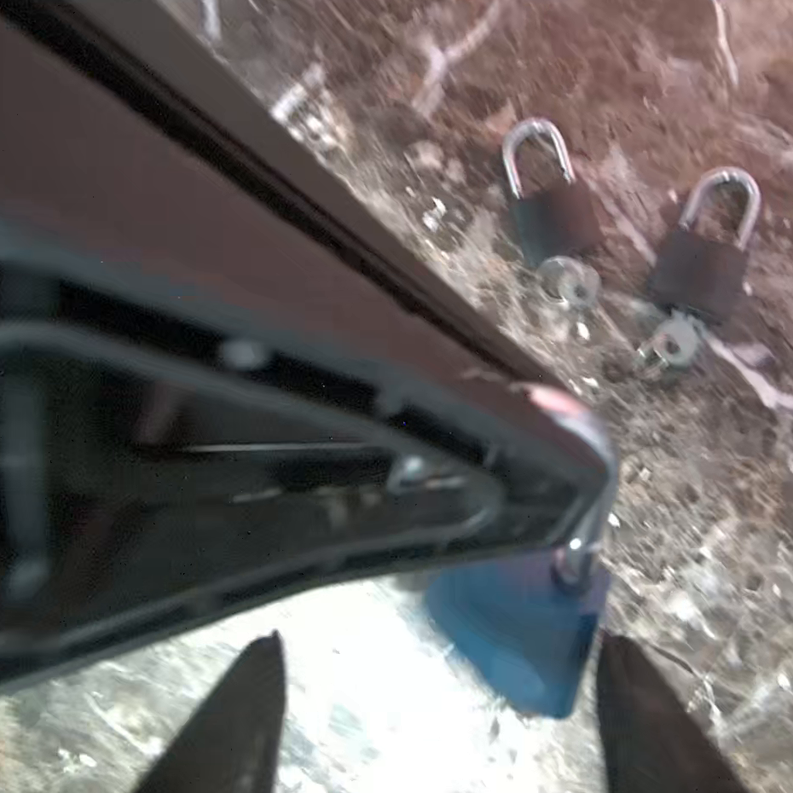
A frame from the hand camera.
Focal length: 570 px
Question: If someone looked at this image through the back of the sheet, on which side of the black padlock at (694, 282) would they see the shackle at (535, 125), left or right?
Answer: Right

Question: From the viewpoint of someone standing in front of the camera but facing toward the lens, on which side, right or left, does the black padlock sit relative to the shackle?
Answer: Left

